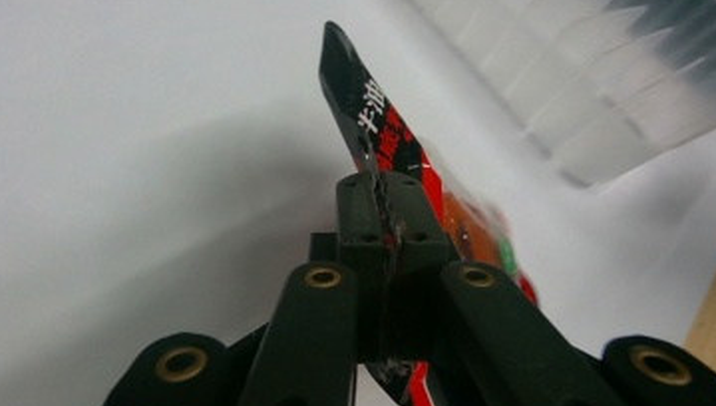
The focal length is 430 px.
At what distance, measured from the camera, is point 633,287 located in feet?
0.84

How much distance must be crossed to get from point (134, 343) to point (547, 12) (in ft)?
0.91

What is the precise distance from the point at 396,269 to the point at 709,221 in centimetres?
34.5

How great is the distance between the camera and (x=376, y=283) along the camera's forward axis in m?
0.08

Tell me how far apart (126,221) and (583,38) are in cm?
25.9

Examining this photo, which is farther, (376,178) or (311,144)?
(311,144)

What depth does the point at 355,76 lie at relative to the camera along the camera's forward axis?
135mm

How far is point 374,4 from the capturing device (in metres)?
0.30

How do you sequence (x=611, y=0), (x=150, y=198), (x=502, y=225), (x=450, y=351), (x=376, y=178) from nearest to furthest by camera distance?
(x=450, y=351)
(x=376, y=178)
(x=150, y=198)
(x=502, y=225)
(x=611, y=0)

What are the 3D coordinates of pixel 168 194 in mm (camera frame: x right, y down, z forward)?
(-79, -4, 175)

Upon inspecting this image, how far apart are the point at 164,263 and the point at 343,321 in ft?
0.40

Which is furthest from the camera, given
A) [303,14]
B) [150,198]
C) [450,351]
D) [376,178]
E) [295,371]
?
[303,14]

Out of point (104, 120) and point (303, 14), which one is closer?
point (104, 120)

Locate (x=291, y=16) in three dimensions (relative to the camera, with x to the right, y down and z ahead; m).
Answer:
(-0.042, -0.116, 0.264)

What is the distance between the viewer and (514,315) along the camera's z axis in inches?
2.59

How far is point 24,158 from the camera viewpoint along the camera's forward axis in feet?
0.52

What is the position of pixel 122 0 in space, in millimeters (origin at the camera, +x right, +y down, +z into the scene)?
(-124, -106, 217)

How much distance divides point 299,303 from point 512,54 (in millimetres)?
259

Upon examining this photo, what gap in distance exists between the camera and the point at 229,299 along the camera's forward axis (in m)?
0.16

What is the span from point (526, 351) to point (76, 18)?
0.24m

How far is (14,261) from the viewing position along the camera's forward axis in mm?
140

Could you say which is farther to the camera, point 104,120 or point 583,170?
point 583,170

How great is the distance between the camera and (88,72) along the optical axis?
0.19m
